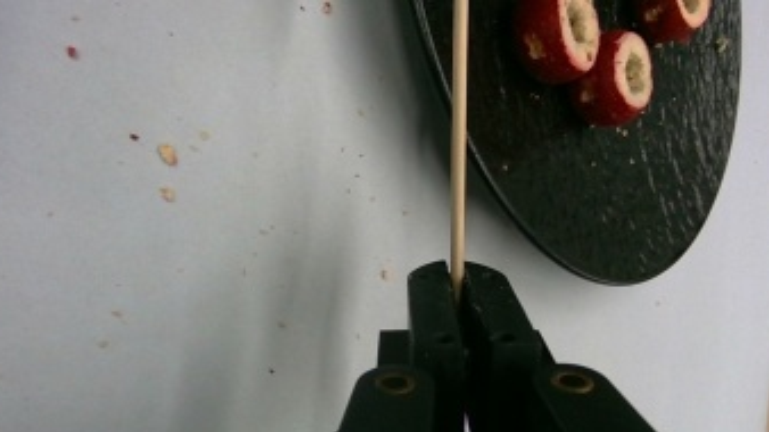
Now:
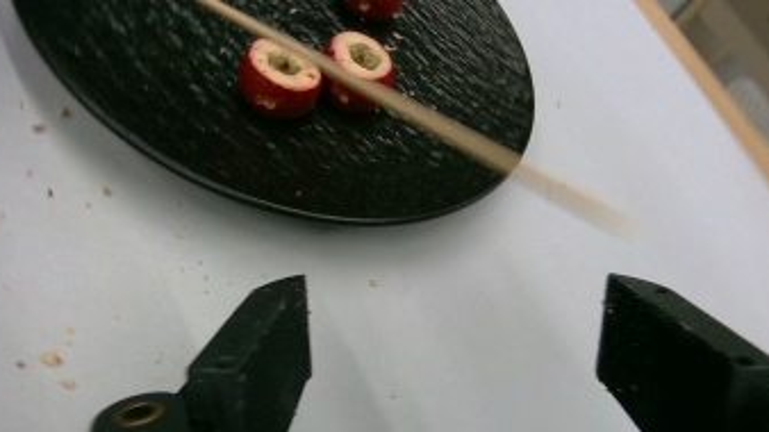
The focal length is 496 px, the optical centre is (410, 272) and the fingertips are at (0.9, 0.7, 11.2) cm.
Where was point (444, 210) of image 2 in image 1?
[588, 275]
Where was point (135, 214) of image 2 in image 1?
[338, 57]
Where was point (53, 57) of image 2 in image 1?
out of view
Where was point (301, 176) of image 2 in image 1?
[511, 147]
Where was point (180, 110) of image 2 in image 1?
out of view
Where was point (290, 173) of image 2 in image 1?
[504, 136]
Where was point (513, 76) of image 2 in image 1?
[702, 184]
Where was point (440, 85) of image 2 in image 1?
[646, 143]
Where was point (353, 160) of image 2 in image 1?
[550, 162]
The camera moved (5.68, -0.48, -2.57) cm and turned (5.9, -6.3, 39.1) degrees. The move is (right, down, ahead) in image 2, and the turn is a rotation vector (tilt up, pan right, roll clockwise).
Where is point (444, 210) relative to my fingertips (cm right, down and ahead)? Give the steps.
In image 1: (588, 275)
Lens distortion: small
With the camera's turn undone = (588, 275) rotated by (-5.9, 6.3, -39.1) degrees = (624, 188)
Shift in x = 624 − 444 = 180 px
Pixels from centre = 624 − 410 = 214 px
Depth = (focal length × move right − pixels from centre × move ahead) / shift = (496 × 5.68 − 214 × (-2.57)) / 180 = (2817.28 − (-549.98)) / 180 = 3367.26 / 180 = 18.7 cm
Right of the camera = (x − centre x) × depth / focal length = (444 − 410) × 18.7 / 496 = 1.3 cm
Down from the camera = (y − centre y) × depth / focal length = (210 − 272) × 18.7 / 496 = -2.3 cm
Offset = (right, down, depth) − fingertips = (1.3, -2.3, 18.7) − (0.9, 0.7, 11.2) = (0.4, -3.0, 7.5) cm
Between the fingers? no
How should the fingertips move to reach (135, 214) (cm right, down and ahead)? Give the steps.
In image 1: (338, 57)
Lens distortion: small
With the camera's turn undone = (338, 57) rotated by (-5.9, 6.3, -39.1) degrees = (294, 186)
Shift in x = 294 − 135 = 159 px
Pixels from centre = 294 − 410 = -116 px
Depth = (focal length × move right − pixels from centre × move ahead) / shift = (496 × 5.68 − (-116) × (-2.57)) / 159 = (2817.28 − 298.12) / 159 = 2519.16 / 159 = 15.8 cm
Right of the camera = (x − centre x) × depth / focal length = (135 − 410) × 15.8 / 496 = -8.8 cm
Down from the camera = (y − centre y) × depth / focal length = (214 − 272) × 15.8 / 496 = -1.8 cm
Offset = (right, down, depth) − fingertips = (-8.8, -1.8, 15.8) − (0.9, 0.7, 11.2) = (-9.7, -2.5, 4.6) cm
Between the fingers? no
